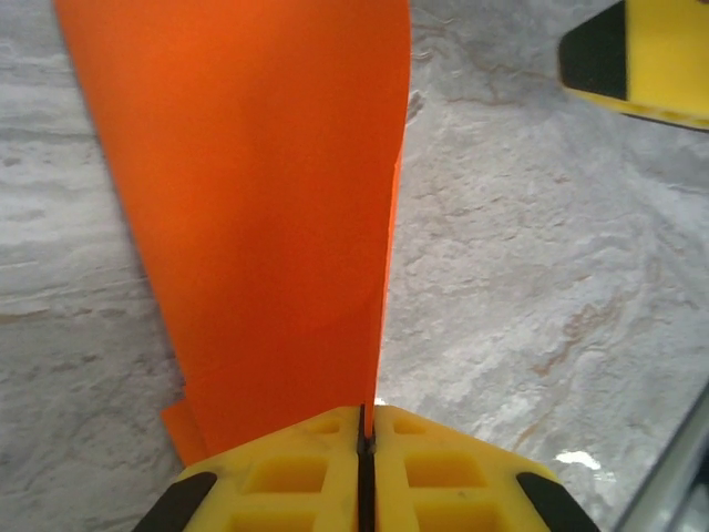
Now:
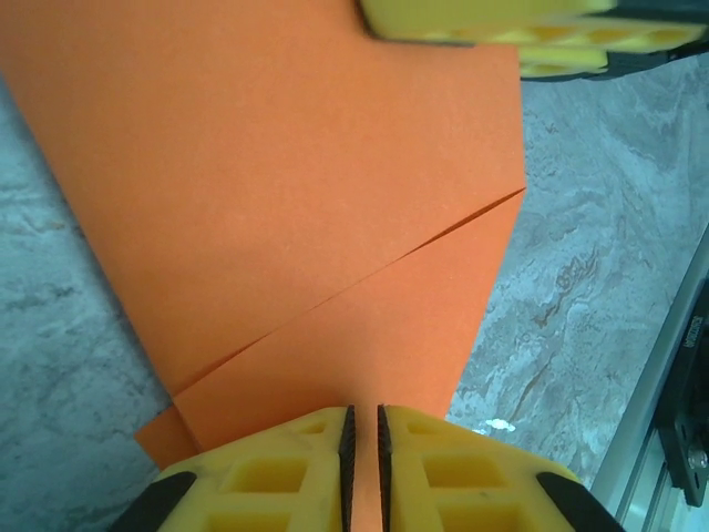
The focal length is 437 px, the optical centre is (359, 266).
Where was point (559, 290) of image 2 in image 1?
[567, 339]
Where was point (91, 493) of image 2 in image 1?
[102, 508]
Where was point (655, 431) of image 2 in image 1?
[700, 486]
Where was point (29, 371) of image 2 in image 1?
[63, 417]
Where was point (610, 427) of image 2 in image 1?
[633, 479]
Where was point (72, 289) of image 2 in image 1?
[96, 357]
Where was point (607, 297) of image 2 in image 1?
[632, 343]
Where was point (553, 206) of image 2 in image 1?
[560, 256]
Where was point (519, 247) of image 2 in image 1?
[515, 299]
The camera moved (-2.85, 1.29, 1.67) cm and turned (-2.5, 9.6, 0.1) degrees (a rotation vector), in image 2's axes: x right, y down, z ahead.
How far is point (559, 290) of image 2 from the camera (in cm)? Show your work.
In image 1: (567, 339)
Lens distortion: small
Without the rotation = (567, 339) rotated by (2.5, -9.6, -0.1) degrees = (482, 315)
Disparity in x = 482 - 559 = -77 px
Pixels from centre = 482 - 359 = 123 px
Depth = (focal length × move right - pixels from centre × move ahead) / disparity = (437 × (-2.85) - 123 × 1.67) / (-77) = (-1245.45 - 205.41) / (-77) = -1450.86 / (-77) = 18.8 cm
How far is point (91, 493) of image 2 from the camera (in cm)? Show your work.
In image 1: (102, 508)
Lens distortion: small
Without the rotation = (102, 508) rotated by (2.5, -9.6, -0.1) degrees = (0, 512)
Disparity in x = 0 - 91 = -91 px
Pixels from centre = 0 - 359 = -359 px
Depth = (focal length × move right - pixels from centre × move ahead) / disparity = (437 × (-2.85) - (-359) × 1.67) / (-91) = (-1245.45 - (-599.53)) / (-91) = -645.92 / (-91) = 7.1 cm
